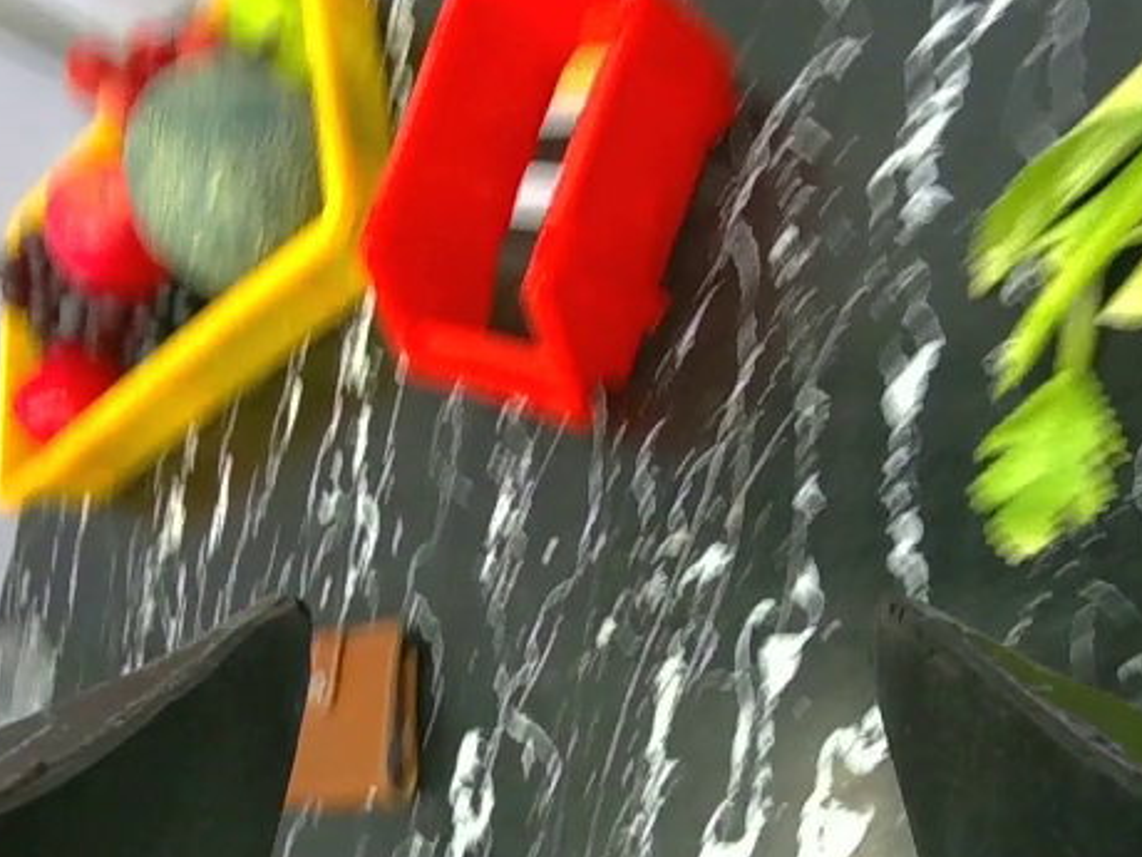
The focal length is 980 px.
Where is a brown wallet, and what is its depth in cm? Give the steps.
Pixel: (356, 763)
Edge pixels: (352, 629), (352, 808)
Apparent size = 808 - 629 = 179 px
True size ≈ 8.4 cm
Depth = focal length · true size / apparent size = 980 · 8.4 / 179 = 46.0 cm
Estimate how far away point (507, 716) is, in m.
0.425
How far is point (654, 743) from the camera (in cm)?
37.9
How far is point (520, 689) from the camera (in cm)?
42.5
